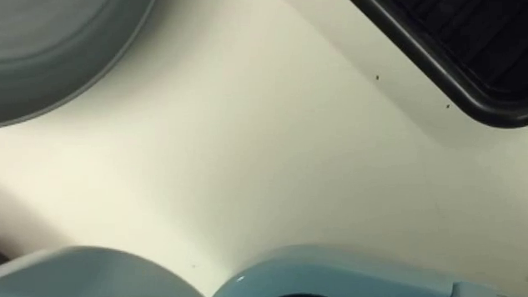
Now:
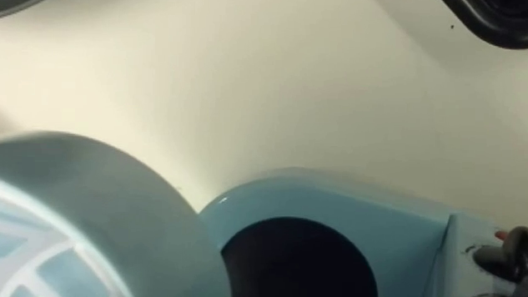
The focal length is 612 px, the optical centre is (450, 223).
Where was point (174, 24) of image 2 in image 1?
[187, 115]
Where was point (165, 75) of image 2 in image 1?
[180, 161]
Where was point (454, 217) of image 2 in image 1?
[457, 286]
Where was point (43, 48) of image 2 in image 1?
[65, 142]
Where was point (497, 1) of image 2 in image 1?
[489, 81]
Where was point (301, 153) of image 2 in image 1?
[310, 228]
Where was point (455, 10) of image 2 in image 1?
[450, 94]
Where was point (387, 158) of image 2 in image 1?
[391, 229]
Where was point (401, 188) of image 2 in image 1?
[406, 256]
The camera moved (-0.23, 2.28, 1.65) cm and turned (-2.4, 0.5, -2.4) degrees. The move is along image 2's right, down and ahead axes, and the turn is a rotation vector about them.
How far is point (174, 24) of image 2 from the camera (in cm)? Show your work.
In image 1: (187, 115)
Lens distortion: small
Without the rotation = (187, 115) rotated by (2.4, -0.5, 2.4) degrees = (184, 77)
Shift in y = 77 - 24 = 53 px
Pixels from centre = 77 - 223 = -146 px
Depth = (focal length × move down - pixels from centre × move ahead) / shift = (612 × 2.28 - (-146) × 1.65) / 53 = (1395.36 - (-240.9)) / 53 = 1636.26 / 53 = 30.9 cm
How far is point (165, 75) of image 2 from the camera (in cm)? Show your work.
In image 1: (180, 161)
Lens distortion: small
Without the rotation = (180, 161) rotated by (2.4, -0.5, 2.4) degrees = (175, 123)
Shift in y = 123 - 75 = 48 px
Pixels from centre = 123 - 223 = -100 px
Depth = (focal length × move down - pixels from centre × move ahead) / shift = (612 × 2.28 - (-100) × 1.65) / 48 = (1395.36 - (-165)) / 48 = 1560.36 / 48 = 32.5 cm
